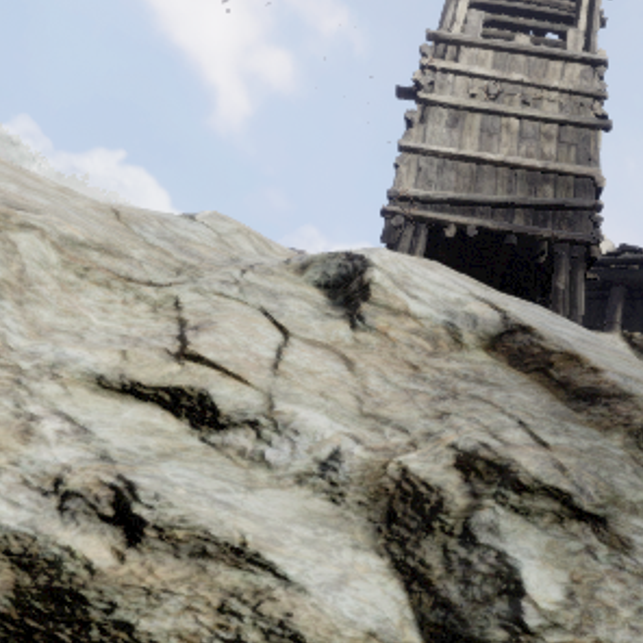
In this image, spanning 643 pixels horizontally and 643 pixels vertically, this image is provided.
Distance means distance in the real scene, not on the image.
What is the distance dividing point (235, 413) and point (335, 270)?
1.59 metres

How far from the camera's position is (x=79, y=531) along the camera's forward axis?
8.41ft

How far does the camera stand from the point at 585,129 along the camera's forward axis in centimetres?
1233

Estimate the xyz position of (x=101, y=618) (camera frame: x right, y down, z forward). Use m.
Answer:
(-0.73, 1.01, 2.46)

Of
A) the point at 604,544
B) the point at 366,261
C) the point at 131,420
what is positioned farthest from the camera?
the point at 366,261

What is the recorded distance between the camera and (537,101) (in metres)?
12.7

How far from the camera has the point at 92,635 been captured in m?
2.46

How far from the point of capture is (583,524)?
277cm

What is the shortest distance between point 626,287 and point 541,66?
270 inches

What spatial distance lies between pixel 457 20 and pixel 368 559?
12.9m

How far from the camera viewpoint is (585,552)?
8.94 ft

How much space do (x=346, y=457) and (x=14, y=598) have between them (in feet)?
4.28

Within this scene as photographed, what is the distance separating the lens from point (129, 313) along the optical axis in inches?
149

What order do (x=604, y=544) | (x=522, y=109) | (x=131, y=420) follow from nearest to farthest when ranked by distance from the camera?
1. (x=604, y=544)
2. (x=131, y=420)
3. (x=522, y=109)

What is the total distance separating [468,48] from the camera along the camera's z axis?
13111 millimetres

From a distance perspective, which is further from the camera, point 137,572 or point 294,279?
point 294,279

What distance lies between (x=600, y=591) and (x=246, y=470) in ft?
5.09

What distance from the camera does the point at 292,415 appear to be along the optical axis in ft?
10.3

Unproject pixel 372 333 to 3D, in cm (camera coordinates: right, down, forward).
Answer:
(31, 7, 396)

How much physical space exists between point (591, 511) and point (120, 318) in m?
2.47

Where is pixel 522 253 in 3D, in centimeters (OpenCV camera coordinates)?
(460, -155, 1529)

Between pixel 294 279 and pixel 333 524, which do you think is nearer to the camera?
pixel 333 524

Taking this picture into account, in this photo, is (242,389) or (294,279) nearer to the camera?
(242,389)
